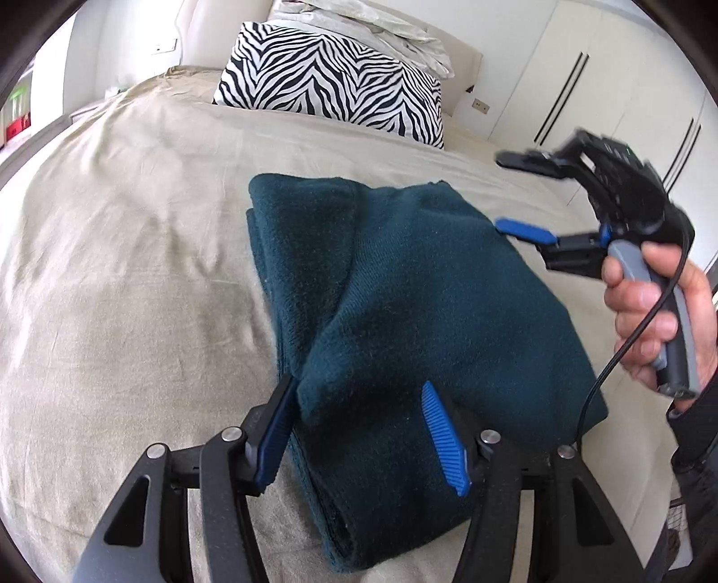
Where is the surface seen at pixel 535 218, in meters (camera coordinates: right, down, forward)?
(0.373, -0.192, 0.474)

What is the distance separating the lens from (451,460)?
0.071m

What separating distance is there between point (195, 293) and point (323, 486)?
12.3 centimetres

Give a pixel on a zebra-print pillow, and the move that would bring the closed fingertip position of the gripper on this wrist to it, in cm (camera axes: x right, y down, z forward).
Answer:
(332, 80), offset (-6.2, -55.7, 33.8)

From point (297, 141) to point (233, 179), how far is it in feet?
0.503

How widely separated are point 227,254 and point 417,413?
152 mm

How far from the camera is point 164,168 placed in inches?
8.29

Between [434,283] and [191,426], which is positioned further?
[434,283]

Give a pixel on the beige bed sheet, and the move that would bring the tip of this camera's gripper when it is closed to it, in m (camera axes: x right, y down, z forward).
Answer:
(125, 268), offset (-0.151, -0.061, -0.002)

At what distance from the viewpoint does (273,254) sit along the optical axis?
0.144m

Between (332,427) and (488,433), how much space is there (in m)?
0.059

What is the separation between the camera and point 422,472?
99mm

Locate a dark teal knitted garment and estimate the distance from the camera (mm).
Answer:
(404, 305), 142 mm

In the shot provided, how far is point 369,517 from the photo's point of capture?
0.272ft

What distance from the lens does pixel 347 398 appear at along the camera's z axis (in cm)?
10.7

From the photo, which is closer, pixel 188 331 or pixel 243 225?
pixel 188 331

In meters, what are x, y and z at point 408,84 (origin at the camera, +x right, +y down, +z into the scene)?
(0.128, -0.587, 0.537)

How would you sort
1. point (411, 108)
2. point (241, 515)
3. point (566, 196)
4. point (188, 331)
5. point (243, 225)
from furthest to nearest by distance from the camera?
point (566, 196) → point (411, 108) → point (243, 225) → point (188, 331) → point (241, 515)

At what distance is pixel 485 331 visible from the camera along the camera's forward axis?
143mm

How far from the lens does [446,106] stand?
1.513 metres
